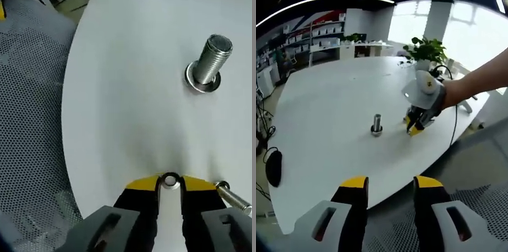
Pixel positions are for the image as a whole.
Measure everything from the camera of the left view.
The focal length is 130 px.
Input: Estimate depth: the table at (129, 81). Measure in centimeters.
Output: 14.1 centimeters
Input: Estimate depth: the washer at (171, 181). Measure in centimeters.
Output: 11.5 centimeters
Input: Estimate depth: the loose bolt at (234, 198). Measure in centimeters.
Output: 6.4 centimeters
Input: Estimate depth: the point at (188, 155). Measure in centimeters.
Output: 11.6 centimeters
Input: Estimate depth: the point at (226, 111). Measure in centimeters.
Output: 10.9 centimeters
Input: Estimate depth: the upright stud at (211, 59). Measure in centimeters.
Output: 6.9 centimeters
